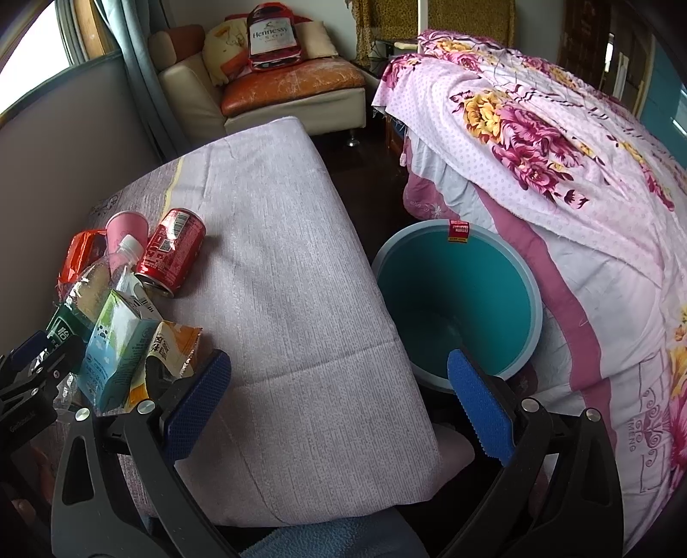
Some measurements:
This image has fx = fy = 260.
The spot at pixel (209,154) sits 42.1 centimeters from the camera.
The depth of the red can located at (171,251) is 24.0 centimeters.
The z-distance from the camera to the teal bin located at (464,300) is 41.9 centimeters.
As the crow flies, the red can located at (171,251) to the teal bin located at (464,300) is 43.8 centimeters.
